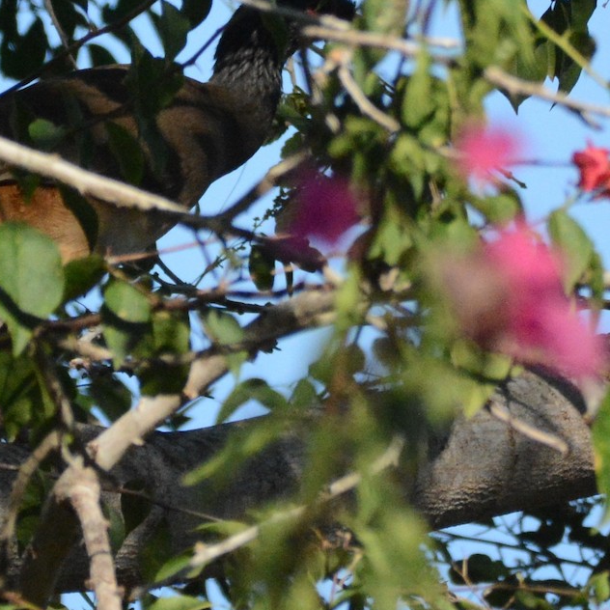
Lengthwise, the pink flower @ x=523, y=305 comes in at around 0.069 m.
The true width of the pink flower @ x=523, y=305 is 0.044 m.
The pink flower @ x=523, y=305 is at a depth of 0.776 m.
